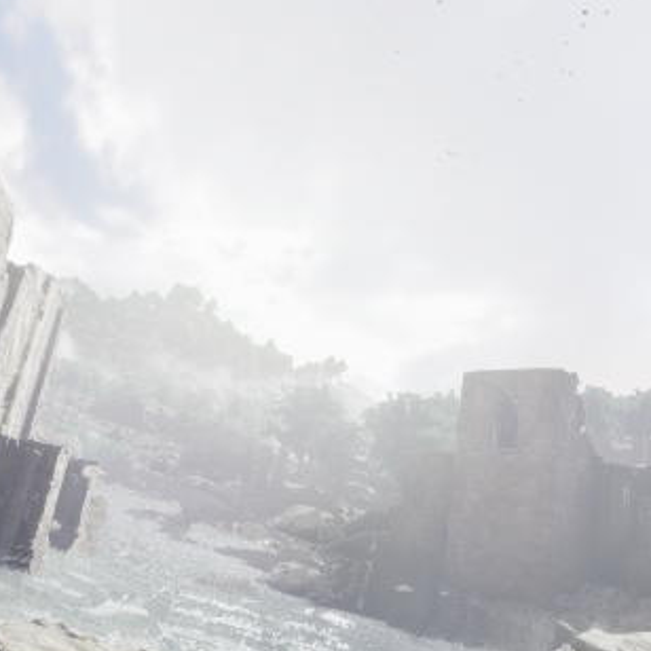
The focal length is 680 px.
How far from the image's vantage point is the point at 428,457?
139ft

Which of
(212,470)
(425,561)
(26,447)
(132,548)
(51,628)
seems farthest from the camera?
(212,470)

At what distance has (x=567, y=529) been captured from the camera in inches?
1372

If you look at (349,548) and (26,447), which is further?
(349,548)

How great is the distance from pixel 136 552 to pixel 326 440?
45876mm

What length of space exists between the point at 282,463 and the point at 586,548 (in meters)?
33.6

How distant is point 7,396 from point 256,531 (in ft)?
63.7

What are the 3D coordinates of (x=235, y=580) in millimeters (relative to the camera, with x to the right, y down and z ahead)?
(-4451, 12001, 33187)

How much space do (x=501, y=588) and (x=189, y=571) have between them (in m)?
15.2

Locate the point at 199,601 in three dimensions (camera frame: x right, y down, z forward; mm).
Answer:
(-5078, 10719, 27312)

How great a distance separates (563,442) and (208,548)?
789 inches

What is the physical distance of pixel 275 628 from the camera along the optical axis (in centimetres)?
2693

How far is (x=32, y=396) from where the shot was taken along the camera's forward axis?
3060 cm

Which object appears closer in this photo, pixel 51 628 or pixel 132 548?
pixel 51 628

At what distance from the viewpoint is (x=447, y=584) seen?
1464 inches

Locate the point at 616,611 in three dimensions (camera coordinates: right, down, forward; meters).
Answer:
(12.22, 12.04, 30.95)

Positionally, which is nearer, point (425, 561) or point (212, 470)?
point (425, 561)

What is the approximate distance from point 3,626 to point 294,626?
17763mm

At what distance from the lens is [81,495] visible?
29.3 m

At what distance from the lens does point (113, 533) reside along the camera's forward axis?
33981 millimetres

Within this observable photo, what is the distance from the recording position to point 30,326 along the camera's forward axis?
86.7 feet

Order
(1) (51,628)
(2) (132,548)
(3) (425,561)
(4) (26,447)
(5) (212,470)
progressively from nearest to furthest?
(1) (51,628) < (4) (26,447) < (2) (132,548) < (3) (425,561) < (5) (212,470)

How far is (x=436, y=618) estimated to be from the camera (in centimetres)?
3177
